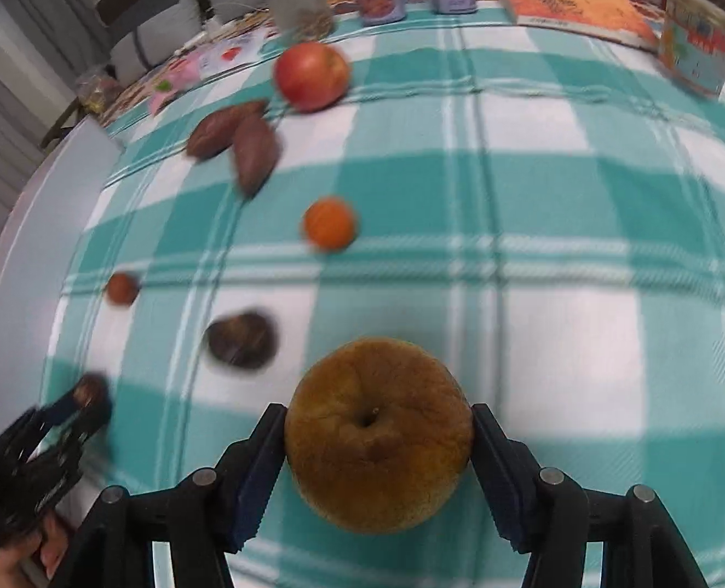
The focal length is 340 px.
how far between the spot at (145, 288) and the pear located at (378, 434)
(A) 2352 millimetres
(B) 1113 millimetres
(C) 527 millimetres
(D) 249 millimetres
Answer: (D) 249 millimetres
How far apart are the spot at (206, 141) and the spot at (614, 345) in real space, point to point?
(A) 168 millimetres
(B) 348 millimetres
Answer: (B) 348 millimetres
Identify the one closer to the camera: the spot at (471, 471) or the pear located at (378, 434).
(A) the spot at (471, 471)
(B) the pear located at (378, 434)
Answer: (B) the pear located at (378, 434)
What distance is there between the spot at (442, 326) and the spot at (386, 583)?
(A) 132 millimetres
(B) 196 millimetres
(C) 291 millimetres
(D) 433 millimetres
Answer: (A) 132 millimetres
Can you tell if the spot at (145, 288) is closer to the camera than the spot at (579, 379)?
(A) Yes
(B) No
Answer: (B) No
